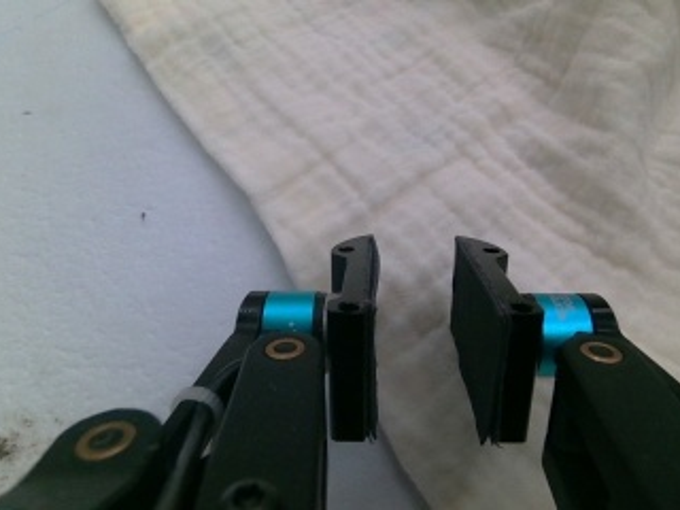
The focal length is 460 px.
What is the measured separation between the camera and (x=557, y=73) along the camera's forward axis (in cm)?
14.9

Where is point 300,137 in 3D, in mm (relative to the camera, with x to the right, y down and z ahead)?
(-12, -36, 142)

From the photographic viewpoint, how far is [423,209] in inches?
5.01

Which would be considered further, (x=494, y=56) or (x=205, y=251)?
(x=494, y=56)

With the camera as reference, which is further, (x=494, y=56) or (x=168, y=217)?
(x=494, y=56)

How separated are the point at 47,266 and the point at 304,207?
0.067 m

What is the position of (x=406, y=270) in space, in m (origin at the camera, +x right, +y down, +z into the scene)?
(0.016, 0.004, 0.109)

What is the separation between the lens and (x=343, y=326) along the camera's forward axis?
0.071 metres

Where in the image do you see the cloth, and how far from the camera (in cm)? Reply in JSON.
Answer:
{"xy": [557, 137], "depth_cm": 14.0}

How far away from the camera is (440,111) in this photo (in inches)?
5.77

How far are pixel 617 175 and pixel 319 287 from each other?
96 mm

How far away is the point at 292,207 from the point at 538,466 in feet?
0.281

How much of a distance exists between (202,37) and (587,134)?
0.445 feet

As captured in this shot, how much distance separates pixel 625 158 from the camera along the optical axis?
13.1 centimetres

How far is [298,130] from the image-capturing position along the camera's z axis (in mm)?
143

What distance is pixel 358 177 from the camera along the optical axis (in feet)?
0.437

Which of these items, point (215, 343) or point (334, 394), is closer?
point (334, 394)

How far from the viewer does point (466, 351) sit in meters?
0.091
